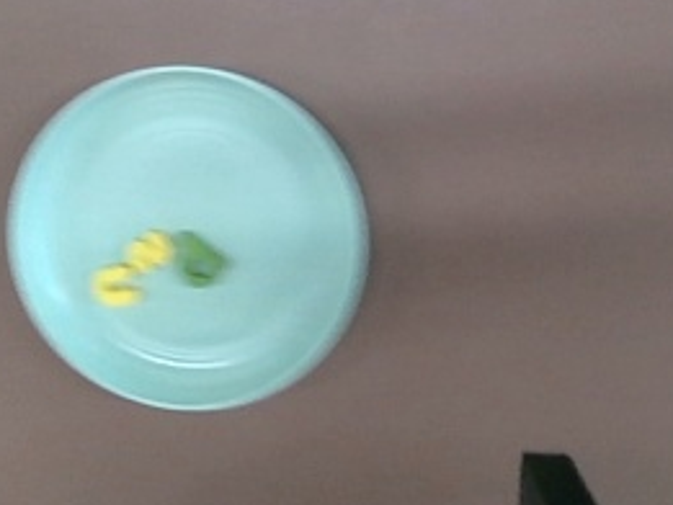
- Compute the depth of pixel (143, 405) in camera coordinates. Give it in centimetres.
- Around 61.5 cm.
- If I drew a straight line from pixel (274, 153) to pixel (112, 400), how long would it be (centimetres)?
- Around 18.2 cm.
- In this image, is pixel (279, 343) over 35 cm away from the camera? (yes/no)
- Yes.
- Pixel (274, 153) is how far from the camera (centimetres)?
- Around 56.9 cm.
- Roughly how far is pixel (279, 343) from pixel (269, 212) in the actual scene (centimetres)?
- Around 7.6 cm.
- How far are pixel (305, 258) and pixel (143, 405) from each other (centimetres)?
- Around 13.7 cm.
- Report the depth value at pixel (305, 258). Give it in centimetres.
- Around 58.2 cm.
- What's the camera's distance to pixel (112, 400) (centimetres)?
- Around 61.5 cm.
